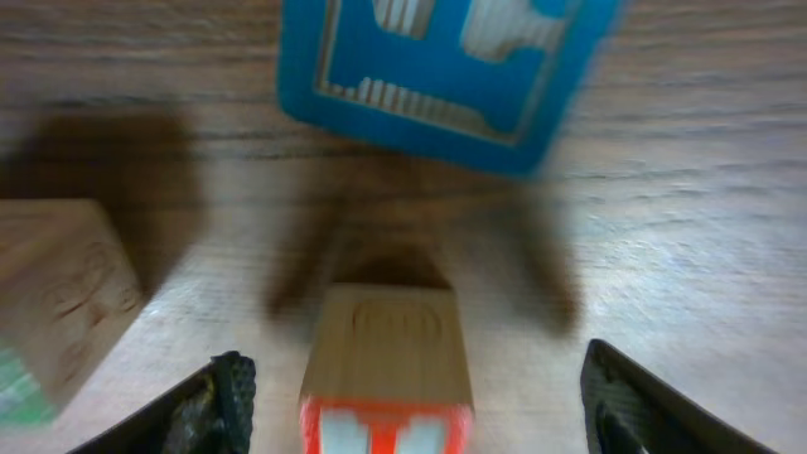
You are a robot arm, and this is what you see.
how much to nudge the hand left or right for the block @ (71, 300) left: 6.1 cm
Point the gripper at the block @ (71, 300): going by the camera picture, up or down? up
